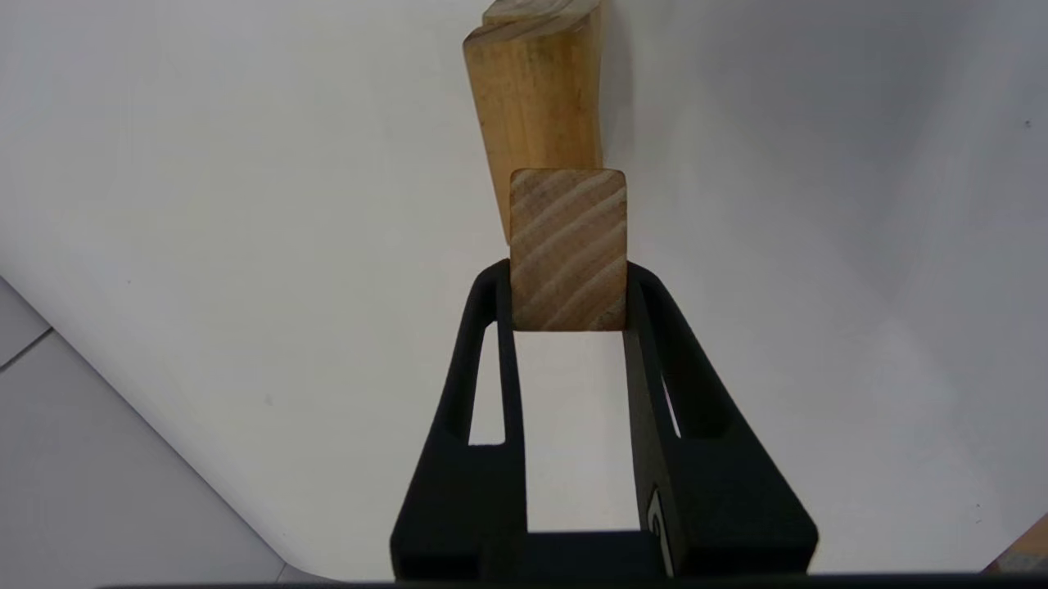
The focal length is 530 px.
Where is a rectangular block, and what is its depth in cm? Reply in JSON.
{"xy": [567, 245], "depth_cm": 11.0}
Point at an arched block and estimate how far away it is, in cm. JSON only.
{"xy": [535, 98], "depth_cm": 12.5}
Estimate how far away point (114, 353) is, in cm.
37.3
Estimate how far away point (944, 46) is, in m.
0.14
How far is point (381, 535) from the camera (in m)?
0.49
